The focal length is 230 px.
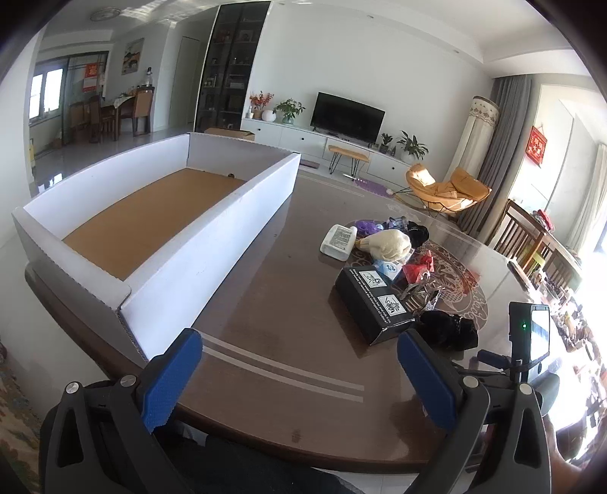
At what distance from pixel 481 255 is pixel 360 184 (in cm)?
214.4

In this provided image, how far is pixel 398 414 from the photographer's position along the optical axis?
0.188 metres

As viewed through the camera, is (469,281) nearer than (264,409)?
No

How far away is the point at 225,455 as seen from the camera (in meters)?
0.140

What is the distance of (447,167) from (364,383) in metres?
3.362

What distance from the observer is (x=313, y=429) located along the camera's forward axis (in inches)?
6.62

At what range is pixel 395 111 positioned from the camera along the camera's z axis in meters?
2.342

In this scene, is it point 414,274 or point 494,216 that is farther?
point 494,216

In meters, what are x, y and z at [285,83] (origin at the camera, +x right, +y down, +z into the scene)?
(-0.149, -2.410, 2.456)

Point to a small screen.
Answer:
(535, 343)

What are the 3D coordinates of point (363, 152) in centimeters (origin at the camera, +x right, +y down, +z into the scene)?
(83.3, -140.0, 262.1)

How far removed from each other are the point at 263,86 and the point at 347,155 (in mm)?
1558

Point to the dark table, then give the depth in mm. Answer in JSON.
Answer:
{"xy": [266, 304], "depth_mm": 271}

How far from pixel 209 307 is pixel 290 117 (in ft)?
10.254

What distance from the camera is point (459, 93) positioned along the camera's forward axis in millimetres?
1882

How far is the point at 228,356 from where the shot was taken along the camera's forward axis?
20.8cm

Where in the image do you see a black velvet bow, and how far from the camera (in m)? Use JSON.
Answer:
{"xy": [450, 329], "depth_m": 0.254}

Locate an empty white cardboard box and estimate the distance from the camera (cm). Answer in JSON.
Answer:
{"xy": [182, 251], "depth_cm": 16.4}

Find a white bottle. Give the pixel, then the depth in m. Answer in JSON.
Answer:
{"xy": [340, 241], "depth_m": 0.387}

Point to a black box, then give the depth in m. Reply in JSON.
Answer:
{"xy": [374, 304], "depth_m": 0.262}

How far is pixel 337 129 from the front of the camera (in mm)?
2651

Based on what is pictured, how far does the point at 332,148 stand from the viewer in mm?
2418
